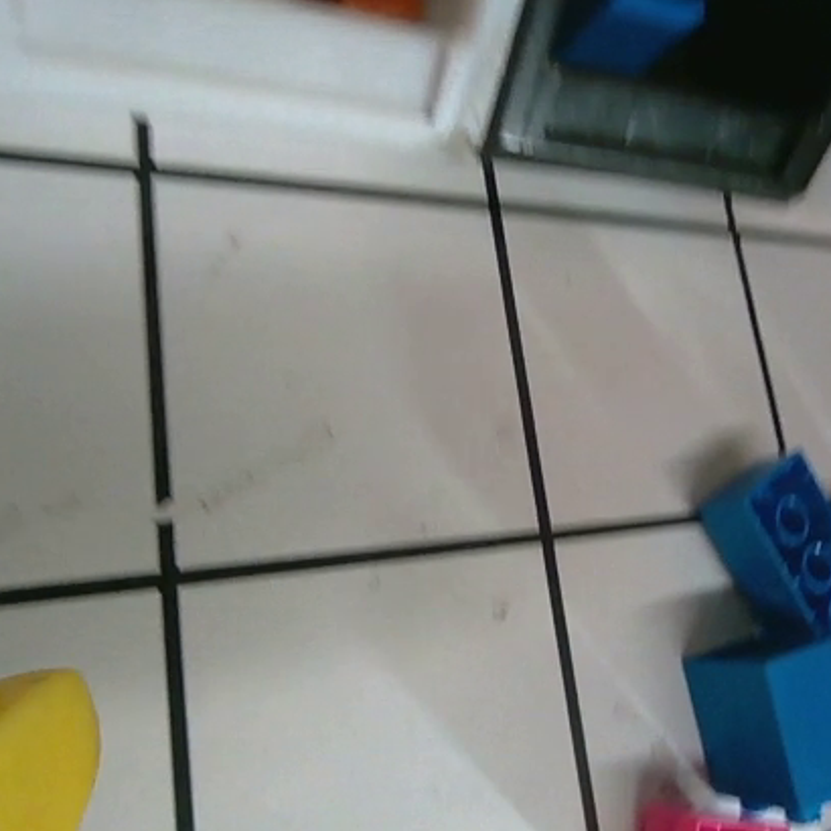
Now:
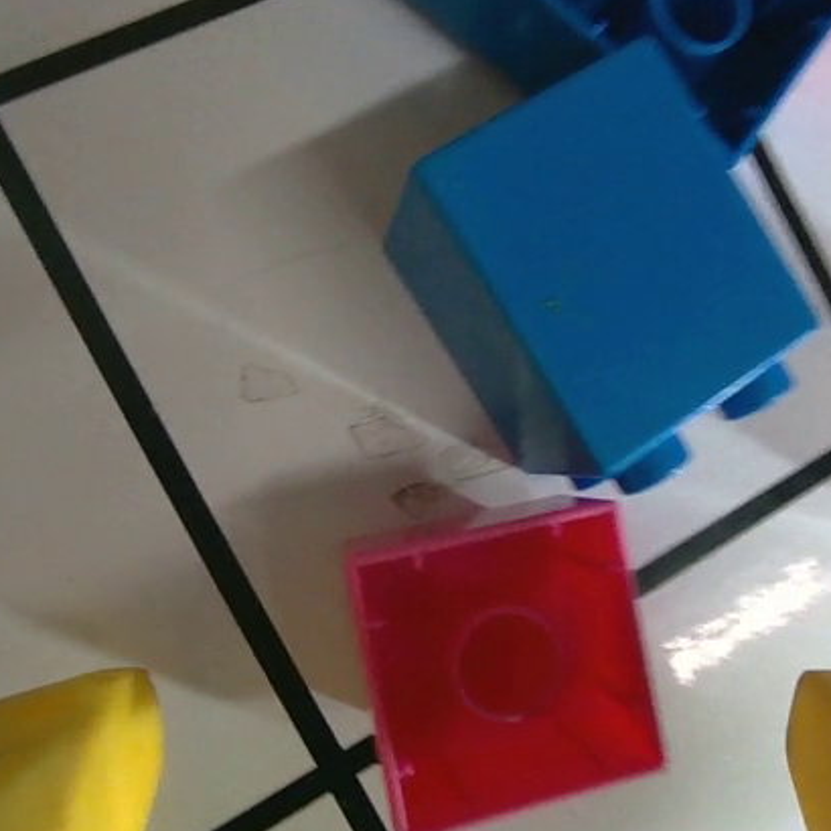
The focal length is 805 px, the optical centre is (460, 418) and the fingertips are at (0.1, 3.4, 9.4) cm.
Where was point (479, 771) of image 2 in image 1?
out of view
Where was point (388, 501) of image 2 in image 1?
[658, 789]
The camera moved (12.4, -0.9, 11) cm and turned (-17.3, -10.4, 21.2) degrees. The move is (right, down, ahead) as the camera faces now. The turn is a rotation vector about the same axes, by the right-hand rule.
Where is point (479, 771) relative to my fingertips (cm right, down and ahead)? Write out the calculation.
Same point in image 1: out of view, so can't triangulate
Estimated depth ≈ 8.9 cm
Right of the camera = (x - centre x) · depth / focal length = (479 - 460) · 8.9 / 805 = 0.2 cm
Down from the camera = (y - centre y) · depth / focal length = (771 - 418) · 8.9 / 805 = 3.9 cm
Offset = (right, down, depth) - fingertips = (0.2, 3.9, 8.9) - (0.1, 3.4, 9.4) = (0.1, 0.5, -0.5) cm
Between the fingers? yes
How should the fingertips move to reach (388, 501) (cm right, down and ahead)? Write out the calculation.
Same point in image 1: (658, 789)
Lens distortion: small
Without the rotation = (658, 789) rotated by (17.3, 10.4, -21.2) degrees = (878, 424)
Disparity in x = 878 - 388 = 490 px
Pixels from centre = 878 - 460 = 418 px
Depth = (focal length · move right - pixels from centre · move ahead) / disparity = (805 · 12.4 - 418 · 11) / 490 = (9982 - 4598) / 490 = 5384 / 490 = 11.0 cm
Right of the camera = (x - centre x) · depth / focal length = (388 - 460) · 11.0 / 805 = -1.0 cm
Down from the camera = (y - centre y) · depth / focal length = (501 - 418) · 11.0 / 805 = 1.1 cm
Offset = (right, down, depth) - fingertips = (-1.0, 1.1, 11.0) - (0.1, 3.4, 9.4) = (-1.1, -2.3, 1.6) cm
Between the fingers? no
